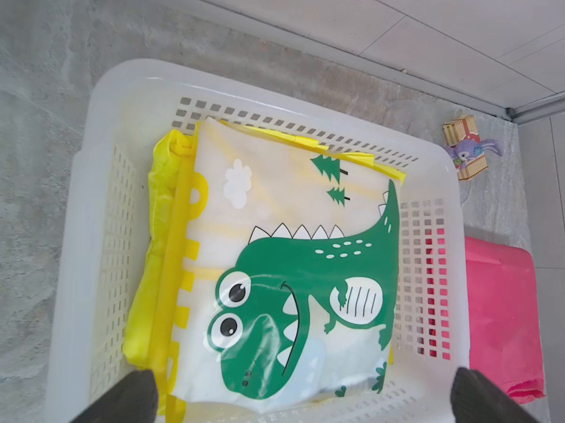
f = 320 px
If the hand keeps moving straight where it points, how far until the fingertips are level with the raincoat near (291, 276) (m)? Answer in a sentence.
The remaining forward travel before the fingers are even with the raincoat near (291, 276) is 0.134 metres.
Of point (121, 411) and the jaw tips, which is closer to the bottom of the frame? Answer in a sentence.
Point (121, 411) is nearer the bottom of the frame than the jaw tips.
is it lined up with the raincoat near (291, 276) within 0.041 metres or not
No
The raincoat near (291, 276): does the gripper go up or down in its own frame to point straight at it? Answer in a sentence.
In the gripper frame, pointing straight at the raincoat near (291, 276) requires the gripper to move down.
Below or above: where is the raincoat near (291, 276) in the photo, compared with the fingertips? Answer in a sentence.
The raincoat near (291, 276) appears above the fingertips in the photo.
